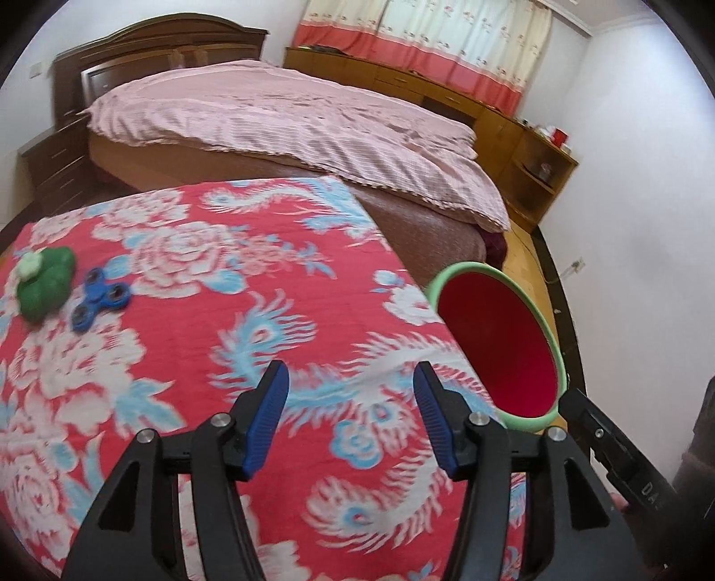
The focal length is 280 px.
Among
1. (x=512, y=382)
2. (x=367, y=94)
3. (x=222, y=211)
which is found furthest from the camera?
(x=367, y=94)

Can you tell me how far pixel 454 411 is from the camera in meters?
0.08

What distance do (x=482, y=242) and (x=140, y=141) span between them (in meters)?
1.21

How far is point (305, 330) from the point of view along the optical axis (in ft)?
0.71

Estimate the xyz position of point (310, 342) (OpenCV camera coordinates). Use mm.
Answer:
(-34, 36, 211)

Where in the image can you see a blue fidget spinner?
(101, 300)

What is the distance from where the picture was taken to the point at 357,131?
2.573ft

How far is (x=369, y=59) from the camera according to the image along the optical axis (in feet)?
7.05

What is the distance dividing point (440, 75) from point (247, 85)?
2149 millimetres

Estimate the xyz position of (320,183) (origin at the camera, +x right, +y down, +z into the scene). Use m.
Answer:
(-0.050, -0.166, 0.382)

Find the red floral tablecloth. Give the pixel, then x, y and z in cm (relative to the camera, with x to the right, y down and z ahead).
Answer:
(215, 322), at (-11.1, 2.1, 19.8)

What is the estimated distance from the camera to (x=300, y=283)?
248mm

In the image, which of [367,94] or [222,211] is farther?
[367,94]

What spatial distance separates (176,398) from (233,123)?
33.05 inches

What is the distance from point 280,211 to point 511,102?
3.13 metres

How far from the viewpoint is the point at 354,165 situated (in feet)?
2.09

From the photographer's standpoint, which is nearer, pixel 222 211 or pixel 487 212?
pixel 222 211

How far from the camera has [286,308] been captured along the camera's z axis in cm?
22.6

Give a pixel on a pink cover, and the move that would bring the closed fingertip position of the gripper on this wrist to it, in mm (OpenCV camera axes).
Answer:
[291,121], offset (-189, -560, 561)

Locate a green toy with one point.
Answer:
(45, 284)

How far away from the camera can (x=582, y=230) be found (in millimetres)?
1269
